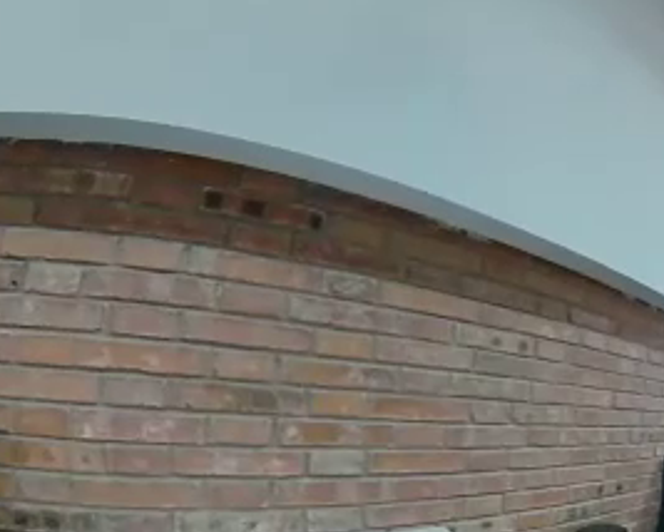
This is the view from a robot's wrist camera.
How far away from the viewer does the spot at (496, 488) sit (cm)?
71.1 cm

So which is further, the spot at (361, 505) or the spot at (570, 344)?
the spot at (570, 344)

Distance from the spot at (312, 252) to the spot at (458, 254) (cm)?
31.7 cm

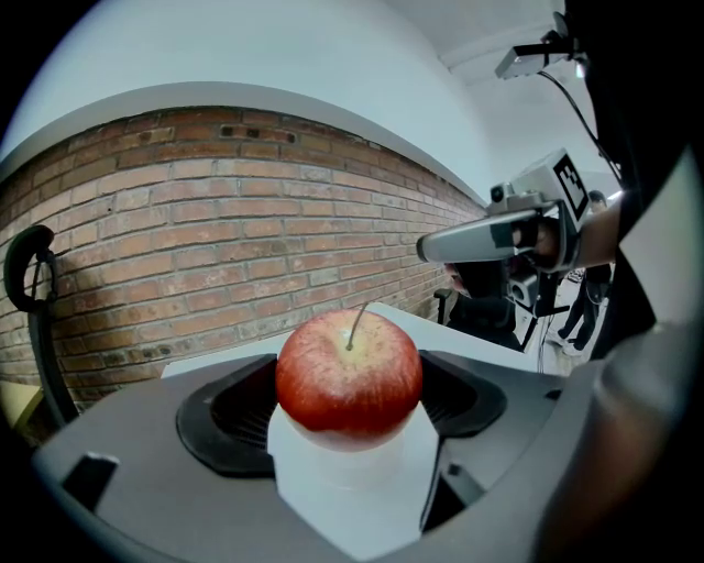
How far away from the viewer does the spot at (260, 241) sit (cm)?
41.7 cm

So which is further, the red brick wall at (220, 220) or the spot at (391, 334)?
the red brick wall at (220, 220)

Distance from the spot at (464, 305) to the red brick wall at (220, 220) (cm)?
141.6 cm

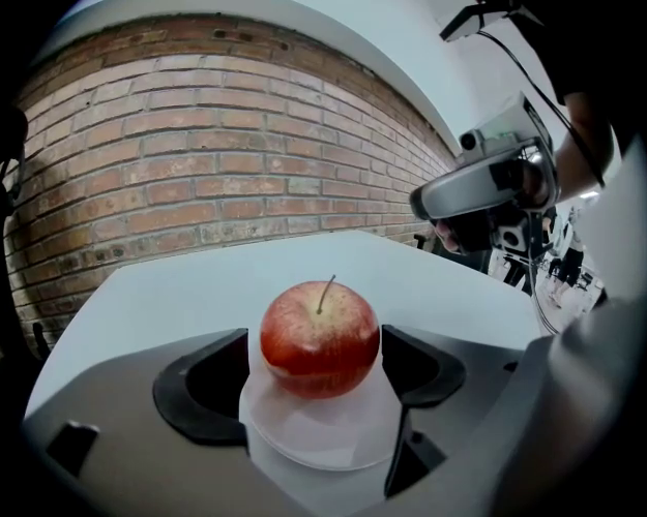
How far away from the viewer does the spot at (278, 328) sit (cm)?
8.8 cm

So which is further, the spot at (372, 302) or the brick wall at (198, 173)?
the brick wall at (198, 173)

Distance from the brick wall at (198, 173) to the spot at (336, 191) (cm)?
41.2 cm

